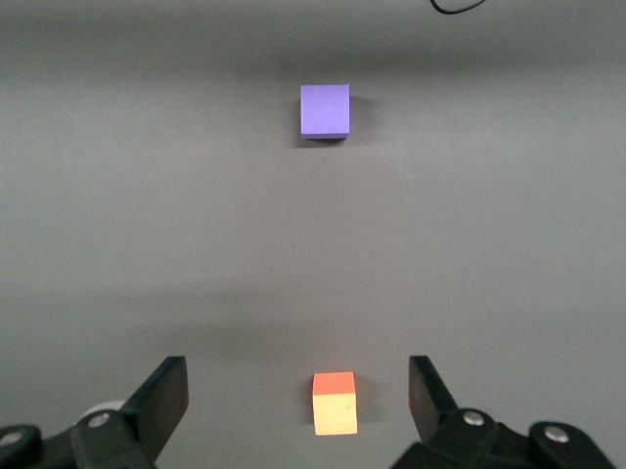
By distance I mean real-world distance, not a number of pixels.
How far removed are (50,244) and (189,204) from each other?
8.89 inches

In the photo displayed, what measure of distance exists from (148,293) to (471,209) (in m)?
0.50

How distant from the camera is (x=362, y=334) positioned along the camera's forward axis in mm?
572

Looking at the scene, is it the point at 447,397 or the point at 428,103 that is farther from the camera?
the point at 428,103

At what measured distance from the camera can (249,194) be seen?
54.8 cm

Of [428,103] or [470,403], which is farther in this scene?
[470,403]

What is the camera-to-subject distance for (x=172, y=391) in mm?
137

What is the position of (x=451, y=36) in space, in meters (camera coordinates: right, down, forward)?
(0.184, -0.271, 0.509)

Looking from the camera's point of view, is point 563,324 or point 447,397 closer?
point 447,397

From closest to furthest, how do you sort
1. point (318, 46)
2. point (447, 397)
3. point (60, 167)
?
point (447, 397), point (318, 46), point (60, 167)

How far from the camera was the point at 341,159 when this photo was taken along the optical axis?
1.761 ft

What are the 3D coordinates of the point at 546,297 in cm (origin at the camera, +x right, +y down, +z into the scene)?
(34.1, 9.1, 55.5)

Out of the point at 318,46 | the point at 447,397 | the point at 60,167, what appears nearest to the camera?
the point at 447,397

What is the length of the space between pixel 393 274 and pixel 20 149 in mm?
578

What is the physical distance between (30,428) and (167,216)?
483 millimetres

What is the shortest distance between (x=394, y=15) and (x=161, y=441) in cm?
55.3

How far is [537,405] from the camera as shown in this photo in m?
0.58

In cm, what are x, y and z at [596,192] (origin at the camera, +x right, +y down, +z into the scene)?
(39.8, -6.1, 53.2)

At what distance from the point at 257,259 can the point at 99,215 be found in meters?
0.24

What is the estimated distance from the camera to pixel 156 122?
0.54 meters

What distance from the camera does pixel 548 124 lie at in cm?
52.1

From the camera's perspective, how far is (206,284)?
1.867ft

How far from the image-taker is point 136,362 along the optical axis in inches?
23.25
